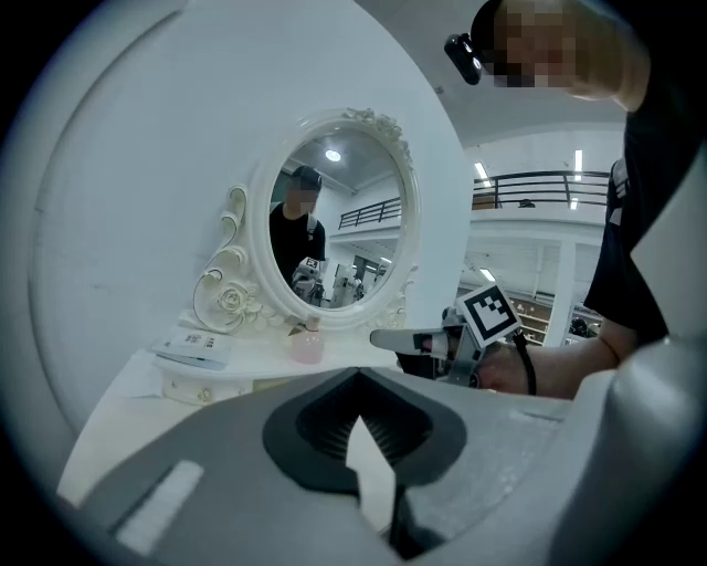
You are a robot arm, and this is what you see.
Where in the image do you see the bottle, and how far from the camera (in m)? (307,345), 0.343 m
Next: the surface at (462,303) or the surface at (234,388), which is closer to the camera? the surface at (462,303)
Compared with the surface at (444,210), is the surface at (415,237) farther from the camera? no
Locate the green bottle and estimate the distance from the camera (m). not visible
